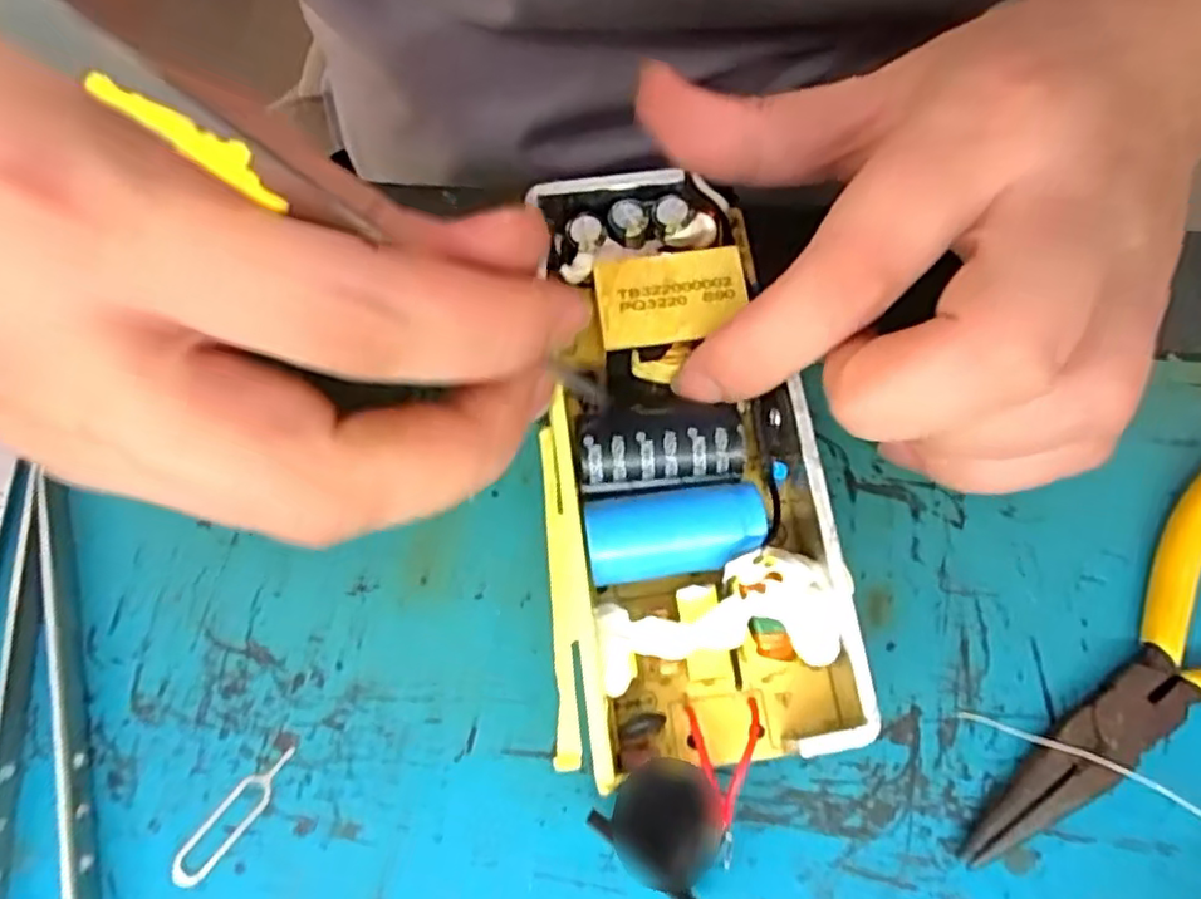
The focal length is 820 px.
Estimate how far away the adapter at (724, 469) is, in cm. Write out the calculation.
Edges: (627, 171), (724, 766)
True size ≈ 13.3 cm
Size in pixels = √((724 - 627)² + (766 - 171)²) = 603 px
Depth = focal length · true size / size in pixels = 820 · 13.3 / 603 = 18.1 cm
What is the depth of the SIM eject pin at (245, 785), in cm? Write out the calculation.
Edges: (294, 746), (173, 884)
True size ≈ 3.9 cm
Size in pixels = √((294 - 173)² + (884 - 746)²) = 184 px
Depth = focal length · true size / size in pixels = 820 · 3.9 / 184 = 17.4 cm
